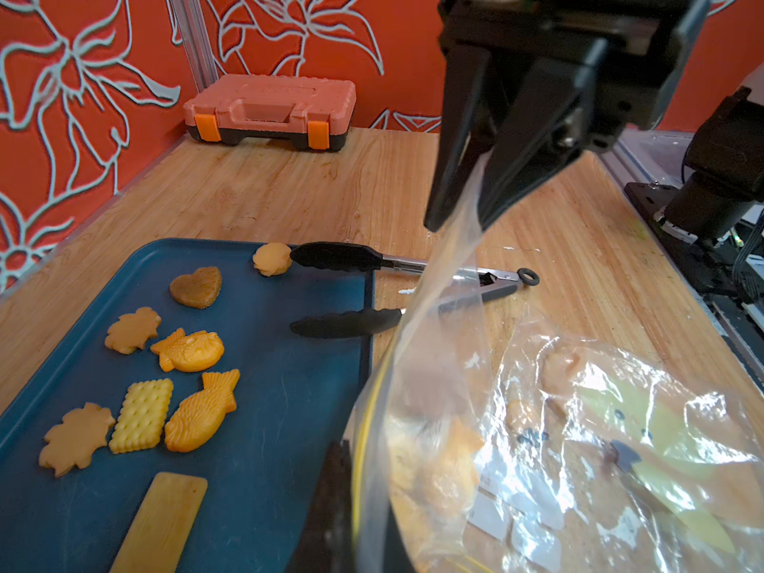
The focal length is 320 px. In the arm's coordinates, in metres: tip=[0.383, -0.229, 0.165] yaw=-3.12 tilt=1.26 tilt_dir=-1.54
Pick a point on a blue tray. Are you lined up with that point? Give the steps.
Blue tray: pixel (289, 446)
Where the gripper would land if lowered straight down: (364, 542)
Offset right in the image ≈ -0.053 m
Offset up in the image ≈ 0.051 m
Image right, in the arm's axes = (cos(yaw), sin(yaw)) = (cos(-3.12), sin(-3.12)) = (-1.000, -0.022)
Image up, in the arm's axes = (-sin(yaw), cos(yaw)) = (0.022, -1.000)
Move = offset right × image right + offset up × image up = -0.053 × (-1.000, -0.022) + 0.051 × (0.022, -1.000) = (0.054, -0.050) m
Target = tip + move = (0.383, -0.229) + (0.054, -0.050) = (0.437, -0.279) m
Length of the move = √(0.054² + (-0.050)²) = 0.074 m
Lined up (within 0.02 m)? 0.074 ≥ 0.02, so no
